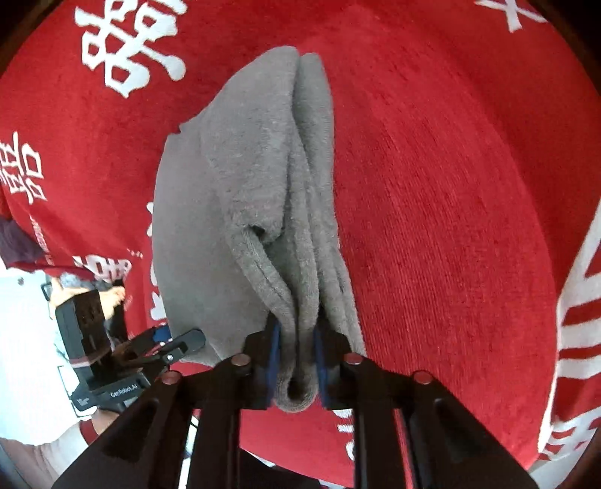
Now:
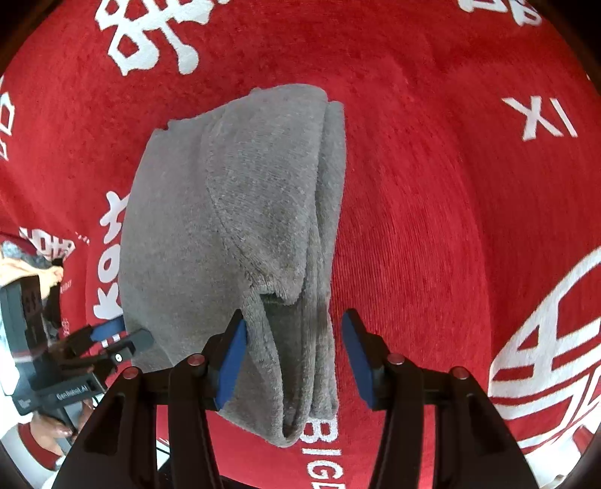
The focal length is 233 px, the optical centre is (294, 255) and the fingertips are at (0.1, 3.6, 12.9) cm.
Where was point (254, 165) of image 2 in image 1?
[234, 121]
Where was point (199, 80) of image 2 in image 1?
[193, 80]
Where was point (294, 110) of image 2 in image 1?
[264, 67]
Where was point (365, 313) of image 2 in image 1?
[381, 244]
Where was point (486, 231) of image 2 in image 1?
[508, 131]
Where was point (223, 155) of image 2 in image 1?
[212, 126]
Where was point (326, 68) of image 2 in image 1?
[301, 33]
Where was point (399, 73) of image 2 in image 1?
[368, 13]
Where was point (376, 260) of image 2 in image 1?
[382, 182]
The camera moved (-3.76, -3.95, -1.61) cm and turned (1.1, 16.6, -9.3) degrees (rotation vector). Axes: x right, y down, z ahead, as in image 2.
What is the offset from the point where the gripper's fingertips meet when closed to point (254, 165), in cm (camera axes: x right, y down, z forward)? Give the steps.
In image 1: (234, 121)
Lens distortion: large, but it has little effect on this depth
With the camera's turn undone = (234, 121) rotated by (-1.1, -16.6, 9.3) degrees = (181, 98)
Shift in x = 181 - 254 = -73 px
Pixels from centre = 181 - 294 = -113 px
Depth = (focal length * move right - pixels from centre * move ahead) / shift = (233 * (-3.76) - (-113) * (-1.61)) / (-73) = (-876.08 - 181.93) / (-73) = -1058.01 / (-73) = 14.5 cm
Right of the camera: about -2.7 cm
Down from the camera: about -6.0 cm
From the fingertips = (right, down, depth) - fingertips = (-2.7, -6.0, 14.5) - (0.1, 3.6, 12.9) = (-2.8, -9.6, 1.6) cm
Would the fingertips close on that exact spot? no
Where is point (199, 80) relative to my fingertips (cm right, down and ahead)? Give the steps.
In image 1: (193, 80)
Lens distortion: large, but it has little effect on this depth
With the camera's turn undone = (193, 80) rotated by (-1.1, -16.6, 9.3) degrees = (139, 36)
Shift in x = 139 - 199 = -60 px
Pixels from centre = 139 - 294 = -155 px
Depth = (focal length * move right - pixels from centre * move ahead) / shift = (233 * (-3.76) - (-155) * (-1.61)) / (-60) = (-876.08 - 249.55) / (-60) = -1125.63 / (-60) = 18.8 cm
Right of the camera: about -10.6 cm
Down from the camera: about -19.5 cm
From the fingertips = (right, down, depth) - fingertips = (-10.6, -19.5, 18.8) - (0.1, 3.6, 12.9) = (-10.7, -23.1, 5.9) cm
Would the fingertips close on that exact spot? no
